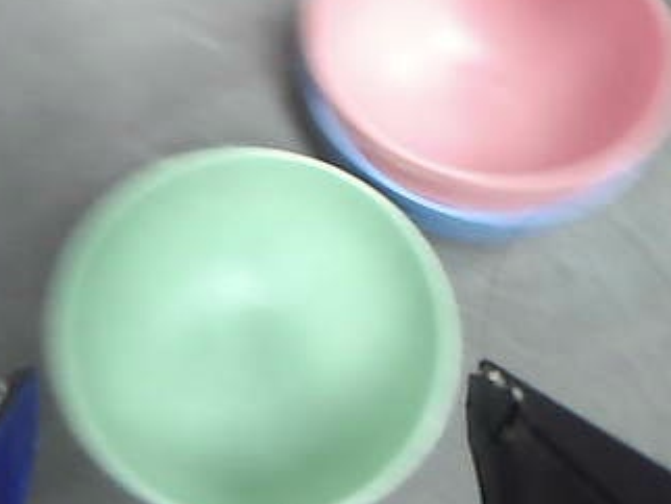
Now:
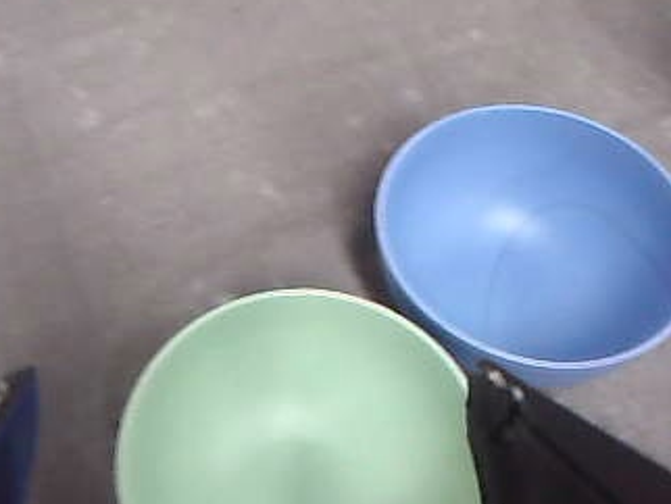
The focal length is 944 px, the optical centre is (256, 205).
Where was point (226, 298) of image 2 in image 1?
[159, 156]
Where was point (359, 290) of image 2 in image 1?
[300, 143]
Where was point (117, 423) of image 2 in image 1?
[52, 293]
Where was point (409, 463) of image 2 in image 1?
[364, 324]
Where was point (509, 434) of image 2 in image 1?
on the gripper
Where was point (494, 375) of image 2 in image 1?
on the gripper
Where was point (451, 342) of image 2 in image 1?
[406, 198]
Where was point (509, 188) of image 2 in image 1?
[463, 27]
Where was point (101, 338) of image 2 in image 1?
[32, 207]
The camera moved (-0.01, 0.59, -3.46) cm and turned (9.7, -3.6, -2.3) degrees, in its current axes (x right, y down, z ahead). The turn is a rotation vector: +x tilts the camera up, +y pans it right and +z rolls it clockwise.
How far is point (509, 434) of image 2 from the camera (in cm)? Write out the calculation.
In image 1: it moves with the camera, so can't triangulate
Depth by eye ≈ 11.4 cm
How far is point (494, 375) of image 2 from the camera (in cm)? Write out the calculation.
In image 1: it moves with the camera, so can't triangulate
Depth by eye ≈ 12.7 cm
